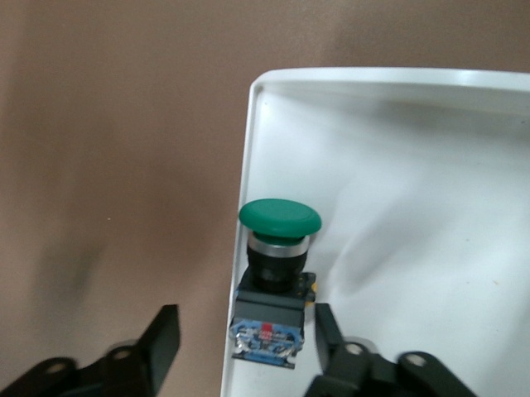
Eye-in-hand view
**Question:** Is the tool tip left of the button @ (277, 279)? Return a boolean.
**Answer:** true

